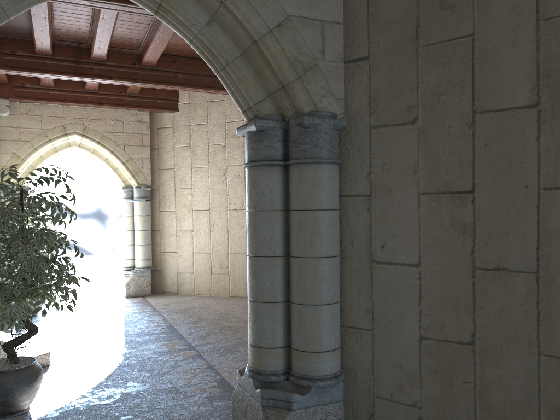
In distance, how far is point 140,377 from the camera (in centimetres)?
383

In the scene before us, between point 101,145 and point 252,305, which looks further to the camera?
point 101,145

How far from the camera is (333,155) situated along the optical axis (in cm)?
238

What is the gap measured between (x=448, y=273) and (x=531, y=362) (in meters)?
0.49

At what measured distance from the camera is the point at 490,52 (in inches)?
81.1

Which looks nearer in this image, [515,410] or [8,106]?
[515,410]

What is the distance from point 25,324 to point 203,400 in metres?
1.30

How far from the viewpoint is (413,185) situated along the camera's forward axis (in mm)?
2287

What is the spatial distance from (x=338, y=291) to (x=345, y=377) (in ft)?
1.59

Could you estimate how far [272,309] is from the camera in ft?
8.03

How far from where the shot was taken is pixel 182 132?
772 cm

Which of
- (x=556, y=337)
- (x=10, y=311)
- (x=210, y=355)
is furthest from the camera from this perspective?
(x=210, y=355)

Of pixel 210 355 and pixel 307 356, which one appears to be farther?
pixel 210 355

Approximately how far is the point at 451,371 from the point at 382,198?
87 centimetres

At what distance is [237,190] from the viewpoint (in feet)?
24.4

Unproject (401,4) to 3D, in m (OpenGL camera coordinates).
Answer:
(0.58, 1.08, -2.29)

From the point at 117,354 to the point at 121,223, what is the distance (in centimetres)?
526

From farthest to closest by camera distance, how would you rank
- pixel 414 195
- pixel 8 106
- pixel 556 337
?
pixel 8 106
pixel 414 195
pixel 556 337

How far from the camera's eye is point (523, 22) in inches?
77.9

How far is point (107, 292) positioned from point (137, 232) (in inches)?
51.1

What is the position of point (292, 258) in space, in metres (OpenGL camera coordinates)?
(0.06, -0.13, -2.42)

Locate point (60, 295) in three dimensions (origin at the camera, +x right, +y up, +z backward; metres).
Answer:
(-1.53, -0.44, -3.37)

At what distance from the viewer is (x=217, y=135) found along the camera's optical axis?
24.6ft
